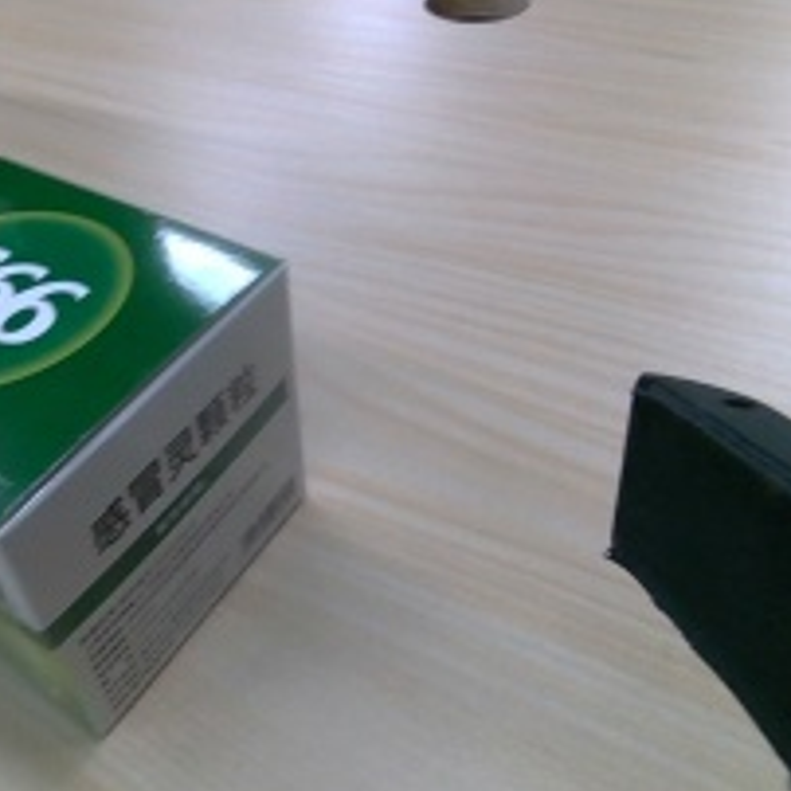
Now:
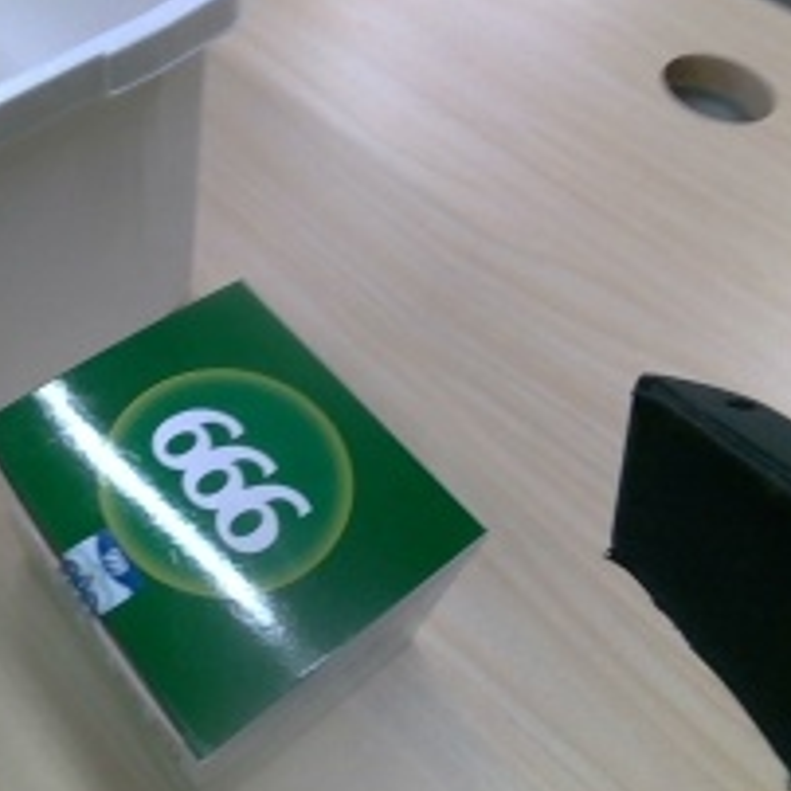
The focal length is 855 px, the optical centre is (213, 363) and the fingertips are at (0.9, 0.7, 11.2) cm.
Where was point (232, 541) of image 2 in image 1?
[3, 337]
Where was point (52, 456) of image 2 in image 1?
out of view
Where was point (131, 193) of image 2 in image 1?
out of view
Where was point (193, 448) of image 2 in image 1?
out of view
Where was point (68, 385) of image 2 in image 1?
out of view
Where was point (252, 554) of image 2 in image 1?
[26, 342]
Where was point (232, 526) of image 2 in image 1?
[4, 326]
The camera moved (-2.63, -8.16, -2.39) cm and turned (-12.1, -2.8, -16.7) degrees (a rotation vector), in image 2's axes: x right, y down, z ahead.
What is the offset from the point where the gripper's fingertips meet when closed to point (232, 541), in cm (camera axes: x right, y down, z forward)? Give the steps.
In image 1: (3, 337)
Lens distortion: small
Corrected for the turn = (3, 337) rotated by (12.1, 2.8, 16.7) degrees = (83, 100)
Parallax in y = 100 - 541 = -441 px
Pixels from centre = 100 - 363 = -263 px
Depth = (focal length * move down - pixels from centre * move ahead) / parallax = (855 * (-8.16) - (-263) * (-2.39)) / (-441) = (-6976.8 - 628.57) / (-441) = -7605.37 / (-441) = 17.2 cm
Right of the camera = (x - centre x) * depth / focal length = (232 - 213) * 17.2 / 855 = 0.4 cm
Down from the camera = (y - centre y) * depth / focal length = (541 - 363) * 17.2 / 855 = 3.6 cm
Offset = (right, down, depth) - fingertips = (0.4, 3.6, 17.2) - (0.9, 0.7, 11.2) = (-0.5, 2.9, 6.0) cm
Between the fingers? no
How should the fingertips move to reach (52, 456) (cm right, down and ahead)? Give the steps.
In image 1: out of view, so can't triangulate
Estimated depth: about 18.3 cm
Right of the camera = (x - centre x) * depth / focal length = (52 - 213) * 18.3 / 855 = -3.4 cm
Down from the camera = (y - centre y) * depth / focal length = (456 - 363) * 18.3 / 855 = 2.0 cm
Offset = (right, down, depth) - fingertips = (-3.4, 2.0, 18.3) - (0.9, 0.7, 11.2) = (-4.3, 1.3, 7.1) cm
Between the fingers? no
